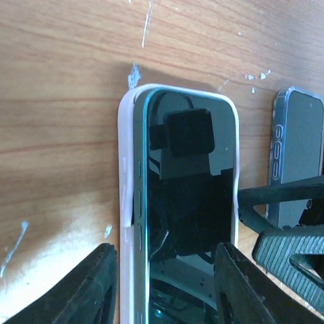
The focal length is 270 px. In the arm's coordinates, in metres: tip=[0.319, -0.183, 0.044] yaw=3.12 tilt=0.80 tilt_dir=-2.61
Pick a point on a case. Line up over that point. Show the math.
Case: at (125, 196)
Going straight down, the gripper lands at: (121, 238)
Offset right in the image ≈ 0.002 m
Offset up in the image ≈ 0.019 m
Image right, in the arm's axes = (cos(yaw), sin(yaw)) = (cos(3.12), sin(3.12)) = (-1.000, 0.022)
Image up, in the arm's axes = (-sin(yaw), cos(yaw)) = (-0.022, -1.000)
Move = offset right × image right + offset up × image up = 0.002 × (-1.000, 0.022) + 0.019 × (-0.022, -1.000) = (-0.002, -0.019) m
Goal = tip + move = (0.319, -0.183) + (-0.002, -0.019) = (0.317, -0.202) m
Distance to move = √((-0.002)² + (-0.019)²) = 0.019 m
Lined up before the move (within 0.02 m)? 0.019 < 0.02, so yes
